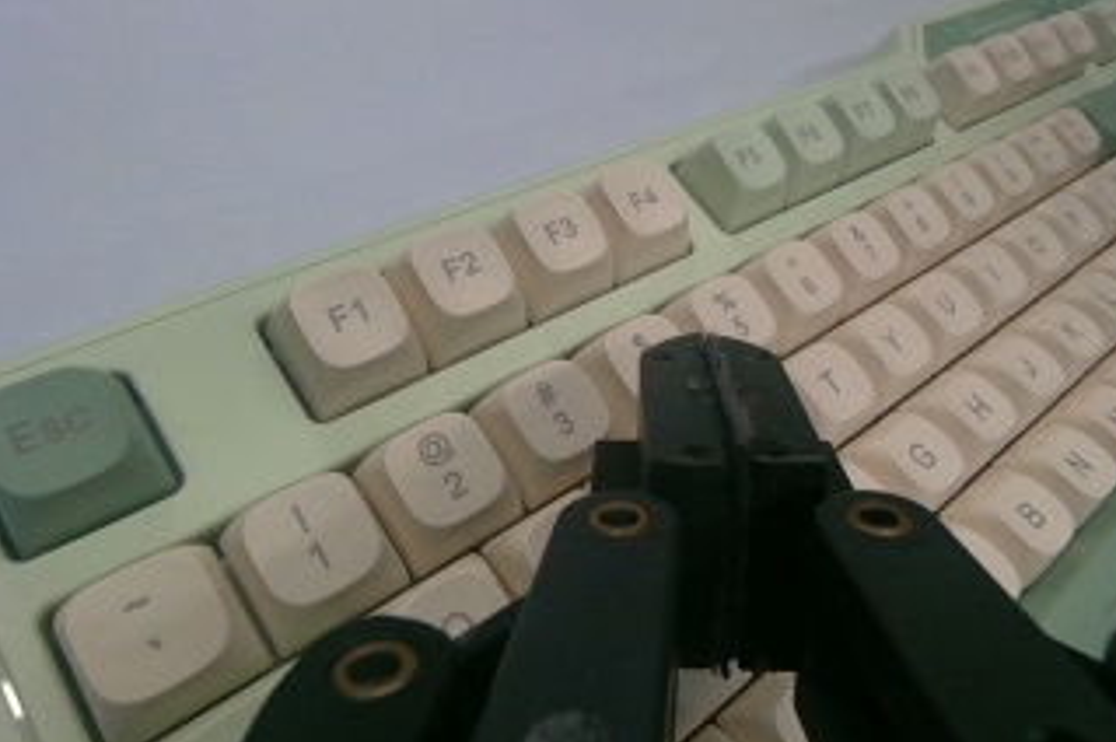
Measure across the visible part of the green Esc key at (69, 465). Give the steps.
Physical size ~ 1.9 cm
Endpoints: (30, 379), (99, 528)
Size in the image = sqrt((99 - 30)**2 + (528 - 379)**2) = 164 px
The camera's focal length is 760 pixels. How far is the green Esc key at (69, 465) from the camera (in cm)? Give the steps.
Distance from the camera = focal length * physical size / size in the image = 760 * 1.9 / 164 = 8.8 cm
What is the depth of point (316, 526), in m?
0.093
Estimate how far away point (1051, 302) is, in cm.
16.5
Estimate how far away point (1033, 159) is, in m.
0.184
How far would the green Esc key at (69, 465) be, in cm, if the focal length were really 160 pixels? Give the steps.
Distance from the camera = focal length * physical size / size in the image = 160 * 1.9 / 164 = 1.9 cm
